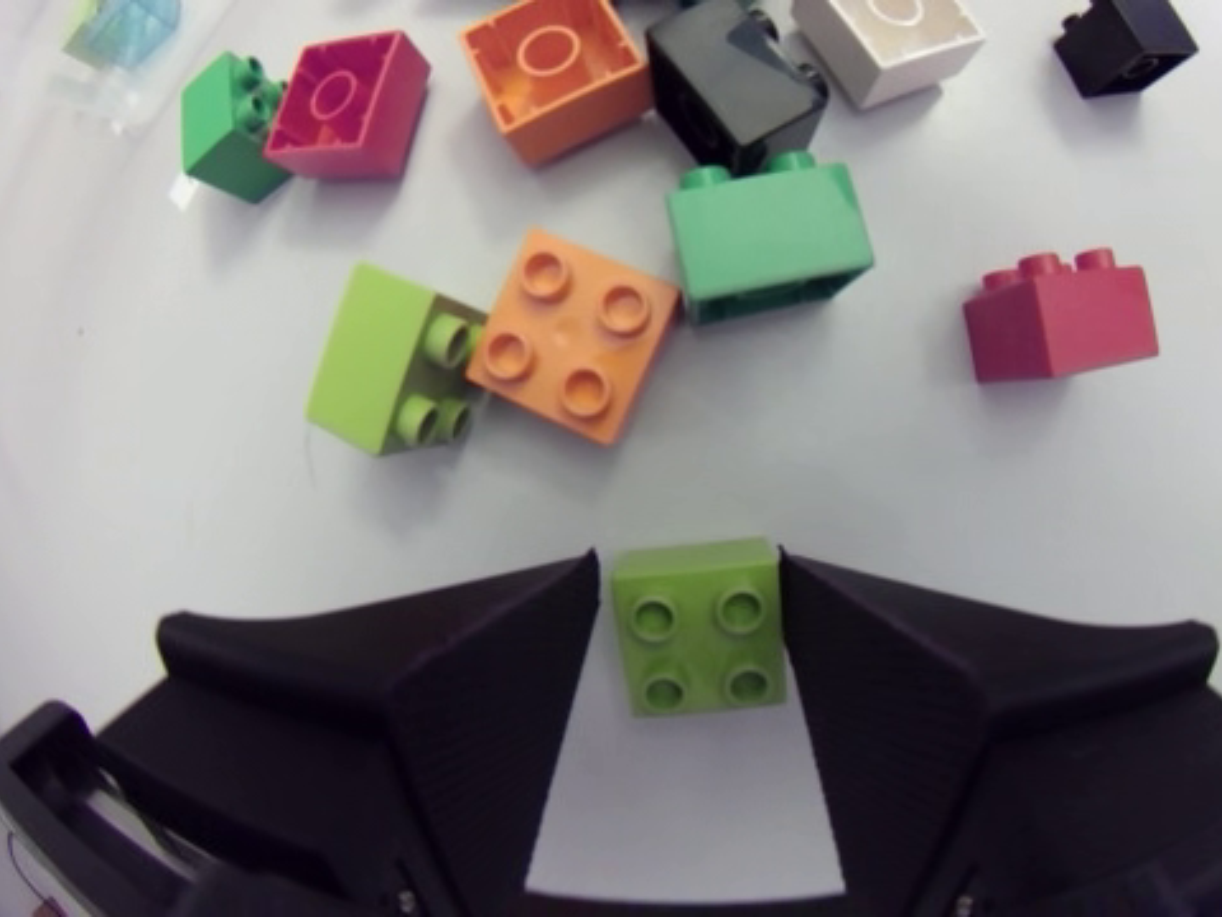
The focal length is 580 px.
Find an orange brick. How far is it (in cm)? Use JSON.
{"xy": [574, 337], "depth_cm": 10.3}
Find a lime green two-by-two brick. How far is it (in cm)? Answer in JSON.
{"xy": [698, 620], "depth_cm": 9.9}
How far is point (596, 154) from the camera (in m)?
0.120
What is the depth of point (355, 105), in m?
0.102
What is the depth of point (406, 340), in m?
0.091
